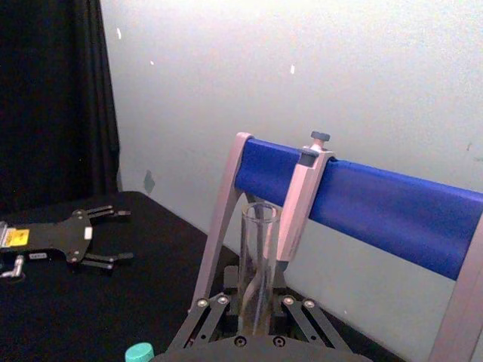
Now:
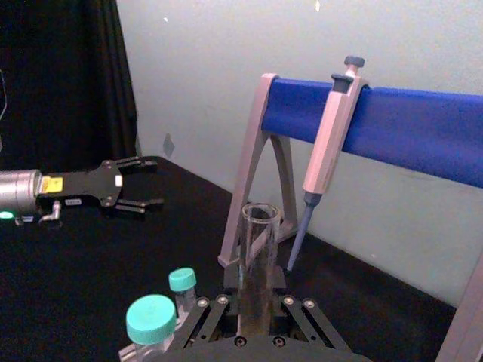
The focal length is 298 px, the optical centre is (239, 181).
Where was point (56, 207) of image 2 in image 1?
[18, 262]
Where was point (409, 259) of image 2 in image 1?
[378, 318]
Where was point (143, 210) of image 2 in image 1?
[110, 266]
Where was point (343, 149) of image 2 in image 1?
[309, 217]
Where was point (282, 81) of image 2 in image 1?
[256, 141]
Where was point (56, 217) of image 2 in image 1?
[18, 274]
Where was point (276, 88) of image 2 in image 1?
[250, 148]
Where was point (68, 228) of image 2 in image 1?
[34, 273]
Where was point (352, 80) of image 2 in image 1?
[317, 155]
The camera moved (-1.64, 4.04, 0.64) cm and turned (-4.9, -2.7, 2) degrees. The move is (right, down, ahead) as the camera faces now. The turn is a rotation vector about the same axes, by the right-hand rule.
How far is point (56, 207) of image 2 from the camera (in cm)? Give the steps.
Same point in image 1: (18, 262)
Lens distortion: small
With the camera's turn undone = (18, 262) rotated by (4.9, 2.7, -2) degrees = (45, 240)
Disparity in y = 240 - 207 = 33 px
Pixels from centre = 240 - 181 = 59 px
Depth = (focal length × move down - pixels from centre × move ahead) / disparity = (298 × 4.04 - 59 × 0.64) / 33 = (1203.92 - 37.76) / 33 = 1166.16 / 33 = 35.3 cm
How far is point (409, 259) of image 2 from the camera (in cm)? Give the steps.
Same point in image 1: (378, 318)
Lens distortion: small
With the camera's turn undone = (378, 318) rotated by (4.9, 2.7, -2) degrees = (395, 286)
Disparity in y = 286 - 259 = 27 px
Pixels from centre = 286 - 181 = 105 px
Depth = (focal length × move down - pixels from centre × move ahead) / disparity = (298 × 4.04 - 105 × 0.64) / 27 = (1203.92 - 67.2) / 27 = 1136.72 / 27 = 42.1 cm
